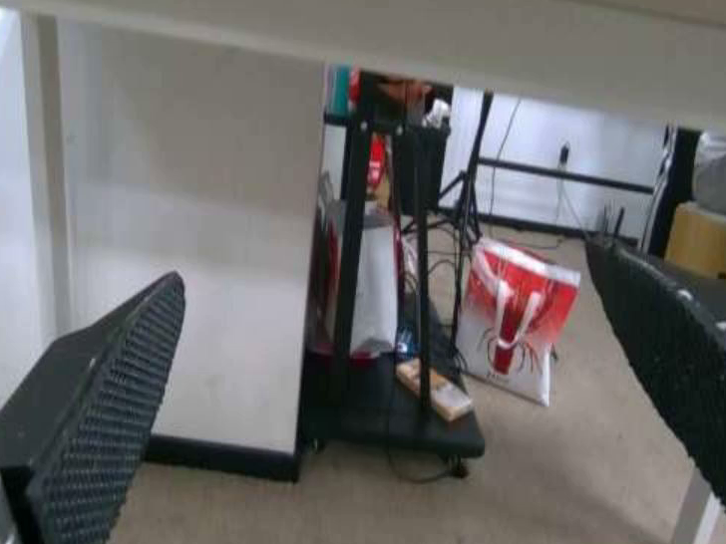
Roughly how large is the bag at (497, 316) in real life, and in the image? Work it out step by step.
True size ≈ 26.5 cm
Endpoints: (462, 308), (559, 332)
Apparent size = √((559 - 462)² + (332 - 308)²) = 100 px
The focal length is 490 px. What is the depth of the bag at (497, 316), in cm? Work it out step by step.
Depth = focal length × true size / apparent size = 490 × 26.5 / 100 = 129.8 cm
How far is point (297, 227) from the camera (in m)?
0.883
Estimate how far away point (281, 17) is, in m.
0.260
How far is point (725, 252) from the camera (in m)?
1.748
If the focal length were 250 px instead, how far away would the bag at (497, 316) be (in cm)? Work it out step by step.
Depth = focal length × true size / apparent size = 250 × 26.5 / 100 = 66.2 cm
